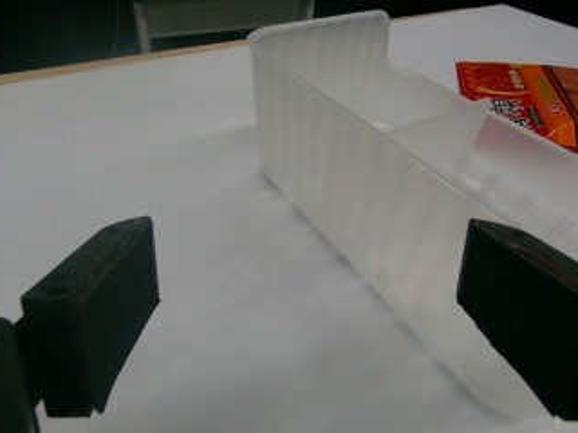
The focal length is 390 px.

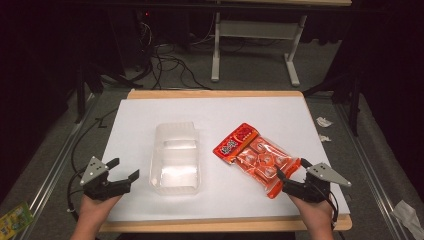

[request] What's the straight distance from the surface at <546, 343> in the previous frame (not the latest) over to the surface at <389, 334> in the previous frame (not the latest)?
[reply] 0.128 metres
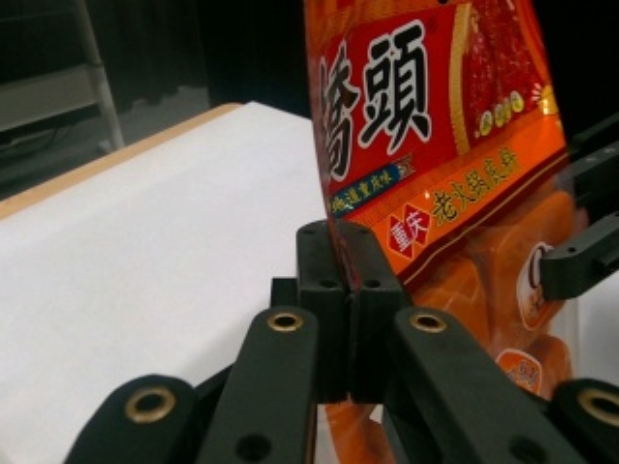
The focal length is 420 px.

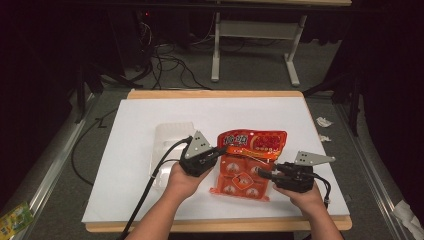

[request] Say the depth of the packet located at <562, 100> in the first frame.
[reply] 0.368 metres
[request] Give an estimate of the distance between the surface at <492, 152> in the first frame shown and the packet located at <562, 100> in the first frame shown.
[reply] 0.157 metres
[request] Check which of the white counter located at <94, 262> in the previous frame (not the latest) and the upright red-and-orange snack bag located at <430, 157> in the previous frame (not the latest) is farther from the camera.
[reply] The white counter
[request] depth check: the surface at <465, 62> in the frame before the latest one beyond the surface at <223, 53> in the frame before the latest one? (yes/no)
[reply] No
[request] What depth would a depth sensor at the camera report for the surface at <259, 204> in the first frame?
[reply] 0.264 metres
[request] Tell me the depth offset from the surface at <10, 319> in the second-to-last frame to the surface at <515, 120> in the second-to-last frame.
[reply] -0.145 metres
